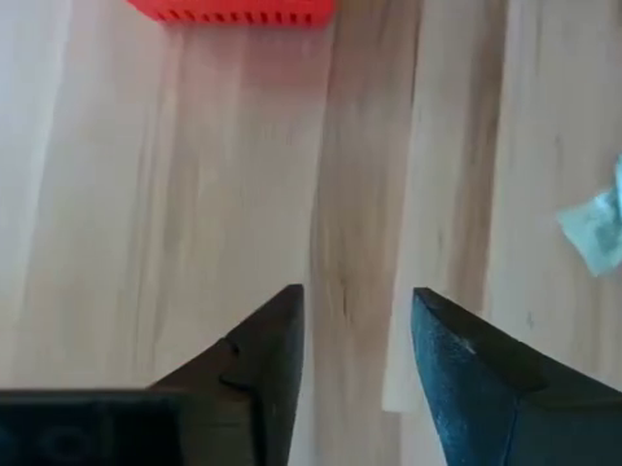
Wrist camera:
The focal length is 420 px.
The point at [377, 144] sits 20.5 centimeters from the camera.
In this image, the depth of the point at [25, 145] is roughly 20.8 centimeters.
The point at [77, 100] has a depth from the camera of 20.9 centimeters.
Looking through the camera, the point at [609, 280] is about 19.8 centimeters away.
